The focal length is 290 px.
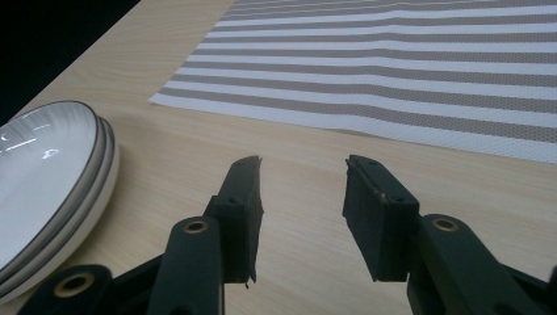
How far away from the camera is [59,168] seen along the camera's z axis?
0.27m

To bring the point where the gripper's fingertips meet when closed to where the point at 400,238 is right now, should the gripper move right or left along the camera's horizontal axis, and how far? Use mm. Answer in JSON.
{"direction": "right", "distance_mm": 23}

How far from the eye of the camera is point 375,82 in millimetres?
232

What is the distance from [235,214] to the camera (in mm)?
72

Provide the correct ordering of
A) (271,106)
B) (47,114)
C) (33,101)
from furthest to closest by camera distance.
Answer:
(33,101), (47,114), (271,106)

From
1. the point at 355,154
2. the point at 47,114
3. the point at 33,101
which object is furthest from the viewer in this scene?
the point at 33,101

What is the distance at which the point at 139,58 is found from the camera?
38.9cm

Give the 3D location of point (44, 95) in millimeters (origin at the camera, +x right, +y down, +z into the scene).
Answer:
(-345, -92, 418)

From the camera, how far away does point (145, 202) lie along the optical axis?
236 mm

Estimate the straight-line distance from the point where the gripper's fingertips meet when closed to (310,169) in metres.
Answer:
0.09

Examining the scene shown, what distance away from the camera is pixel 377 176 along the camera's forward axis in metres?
0.09

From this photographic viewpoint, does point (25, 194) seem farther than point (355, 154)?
Yes

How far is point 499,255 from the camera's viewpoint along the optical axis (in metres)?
0.14

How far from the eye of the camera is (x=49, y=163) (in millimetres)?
277

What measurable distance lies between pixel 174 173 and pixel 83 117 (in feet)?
0.35

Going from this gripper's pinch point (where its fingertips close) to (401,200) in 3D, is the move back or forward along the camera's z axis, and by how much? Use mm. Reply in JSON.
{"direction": "back", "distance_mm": 40}

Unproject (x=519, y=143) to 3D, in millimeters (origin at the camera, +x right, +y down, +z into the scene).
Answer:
(144, -8, 169)

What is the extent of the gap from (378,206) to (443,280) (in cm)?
2.3

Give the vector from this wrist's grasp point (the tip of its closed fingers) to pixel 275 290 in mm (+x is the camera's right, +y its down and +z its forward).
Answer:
(-10, 71, 53)

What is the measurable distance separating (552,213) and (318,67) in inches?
7.55

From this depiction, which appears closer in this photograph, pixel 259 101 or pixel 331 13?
pixel 259 101

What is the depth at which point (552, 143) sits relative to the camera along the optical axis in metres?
0.16

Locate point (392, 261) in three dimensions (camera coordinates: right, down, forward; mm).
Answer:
(31, 28, 76)

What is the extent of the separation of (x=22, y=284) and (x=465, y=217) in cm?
27.5

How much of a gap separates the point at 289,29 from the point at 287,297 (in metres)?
0.27

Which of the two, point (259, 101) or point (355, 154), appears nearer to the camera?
point (355, 154)

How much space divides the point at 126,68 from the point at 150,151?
18.3cm
